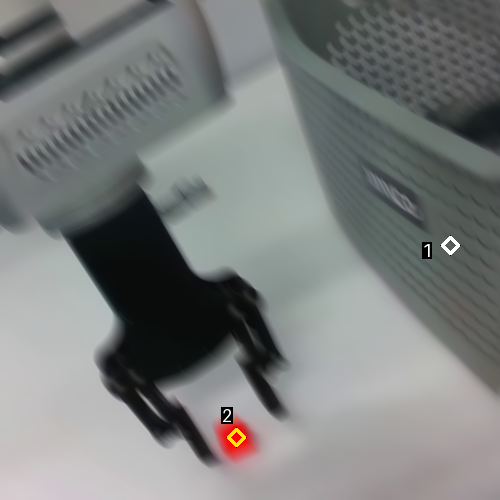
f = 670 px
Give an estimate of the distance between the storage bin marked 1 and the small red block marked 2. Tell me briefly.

Roughly 0.157 meters in a straight line.

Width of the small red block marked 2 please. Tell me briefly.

Something like 0.018 meters.

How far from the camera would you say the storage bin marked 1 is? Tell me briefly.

0.294 meters from the camera.

